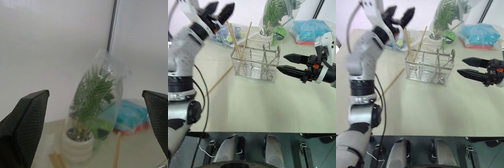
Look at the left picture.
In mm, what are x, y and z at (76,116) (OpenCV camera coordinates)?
(-22, 97, 414)

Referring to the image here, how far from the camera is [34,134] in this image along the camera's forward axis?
2.94 inches

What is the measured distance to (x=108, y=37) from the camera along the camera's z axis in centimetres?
82.0

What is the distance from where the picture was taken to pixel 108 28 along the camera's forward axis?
81.4cm

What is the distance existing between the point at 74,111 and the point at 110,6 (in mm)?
666

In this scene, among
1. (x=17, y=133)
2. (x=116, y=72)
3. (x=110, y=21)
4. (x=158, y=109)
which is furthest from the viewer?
(x=110, y=21)

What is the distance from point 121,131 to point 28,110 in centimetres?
55.4

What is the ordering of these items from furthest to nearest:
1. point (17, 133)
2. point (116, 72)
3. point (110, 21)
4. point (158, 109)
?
point (110, 21)
point (116, 72)
point (158, 109)
point (17, 133)

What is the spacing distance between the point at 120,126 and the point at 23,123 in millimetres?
553

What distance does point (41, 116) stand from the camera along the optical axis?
0.284ft

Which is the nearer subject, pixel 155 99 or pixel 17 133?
pixel 17 133

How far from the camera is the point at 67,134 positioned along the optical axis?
41.7 cm

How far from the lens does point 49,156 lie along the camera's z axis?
415mm

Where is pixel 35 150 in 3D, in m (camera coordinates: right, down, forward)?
(-0.027, 0.037, 0.077)

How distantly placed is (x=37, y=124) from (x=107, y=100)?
38.6cm

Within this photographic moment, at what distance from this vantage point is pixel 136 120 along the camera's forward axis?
23.36 inches

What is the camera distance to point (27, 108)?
0.228ft

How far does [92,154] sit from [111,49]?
22.47 inches

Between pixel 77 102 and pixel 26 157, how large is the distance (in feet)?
1.129

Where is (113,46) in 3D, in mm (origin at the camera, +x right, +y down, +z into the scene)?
(173, -219, 808)

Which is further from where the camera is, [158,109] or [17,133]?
[158,109]

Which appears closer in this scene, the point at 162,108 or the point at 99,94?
the point at 162,108

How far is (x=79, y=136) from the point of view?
1.375 feet
